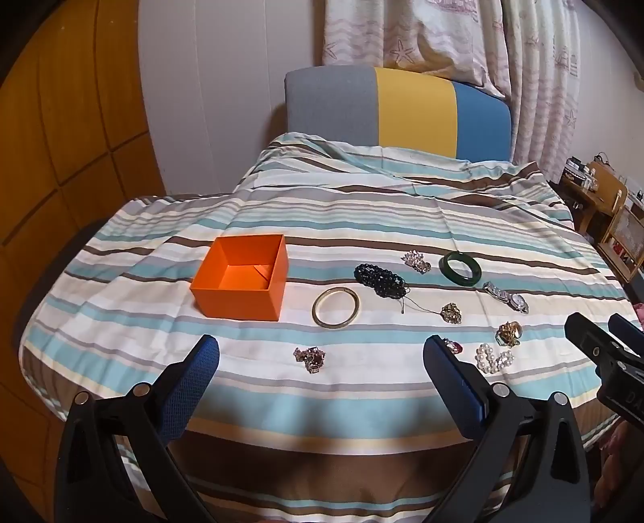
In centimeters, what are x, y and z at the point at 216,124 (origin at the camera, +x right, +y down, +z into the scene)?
(-59.5, -82.2, 114.1)

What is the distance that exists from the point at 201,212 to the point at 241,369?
0.383 metres

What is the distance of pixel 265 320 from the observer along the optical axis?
0.291 m

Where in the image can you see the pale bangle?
(336, 307)

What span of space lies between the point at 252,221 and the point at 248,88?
1063 millimetres

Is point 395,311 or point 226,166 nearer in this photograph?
point 395,311

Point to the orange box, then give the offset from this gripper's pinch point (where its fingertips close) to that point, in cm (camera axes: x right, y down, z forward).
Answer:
(241, 277), offset (-11.5, -2.3, 21.3)

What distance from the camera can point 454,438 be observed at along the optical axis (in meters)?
0.174

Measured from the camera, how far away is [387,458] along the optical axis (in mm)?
169

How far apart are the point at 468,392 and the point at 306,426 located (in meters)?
0.180

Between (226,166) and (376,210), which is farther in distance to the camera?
(226,166)

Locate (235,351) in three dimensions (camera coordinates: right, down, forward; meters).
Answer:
(-0.097, 0.092, 0.258)

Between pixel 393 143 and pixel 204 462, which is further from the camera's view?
pixel 393 143

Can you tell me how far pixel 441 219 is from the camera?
18.02 inches

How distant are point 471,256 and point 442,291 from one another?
0.121 m

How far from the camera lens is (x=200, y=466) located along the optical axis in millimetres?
156

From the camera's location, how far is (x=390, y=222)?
447 mm

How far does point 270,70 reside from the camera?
0.949 m

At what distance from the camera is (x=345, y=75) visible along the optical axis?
78.9 cm
